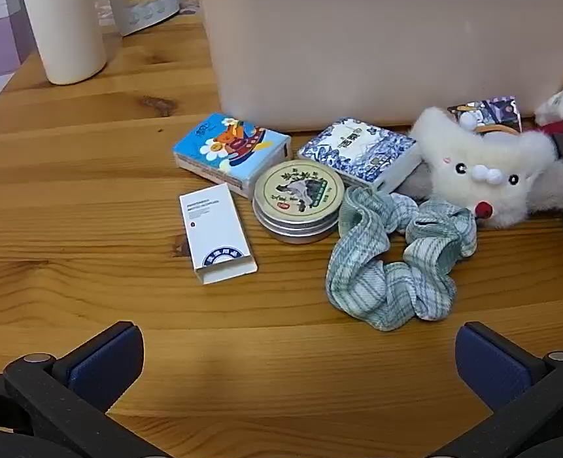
### Range to the wooden table seen at 40,305 (centimetres)?
24.9

### Estimate the camera's range to the spot at pixel 219,399. Report lengths in centimetres.
21.2

### I'd like the distance from the camera to the blue-white patterned box seen at 363,152. Report lengths in centimetres.
28.0

### Find the real distance, not the image one, between the white plush toy seen at 488,175 and the wooden table seen at 40,305. Report lengths in centimetres.
25.9

### What's the z-distance of the white box seen at 216,233 from the camera (centimetres)?
26.1

### Which one is closer up, the blue cartoon box seen at 231,152 or the white plush toy seen at 488,175?
white plush toy

### Work out how far the beige bin seen at 393,44 is from the camera's viewpoint. Report lengths in centimetres.
27.6

### Is the round tin seen at 299,199 nearer the camera than the spot at pixel 457,102, or is it the reverse?
round tin seen at 299,199

